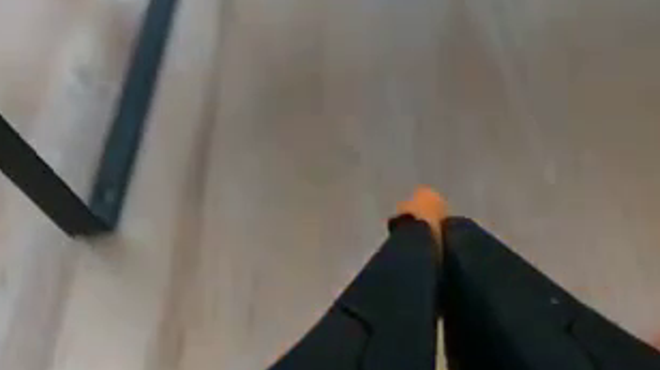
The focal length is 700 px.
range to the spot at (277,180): 10 inches
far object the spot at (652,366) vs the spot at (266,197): the spot at (266,197)
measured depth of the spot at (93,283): 10 inches
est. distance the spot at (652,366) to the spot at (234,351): 7 inches
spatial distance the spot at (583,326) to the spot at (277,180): 7 inches
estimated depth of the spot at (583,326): 3 inches
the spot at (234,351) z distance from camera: 9 inches
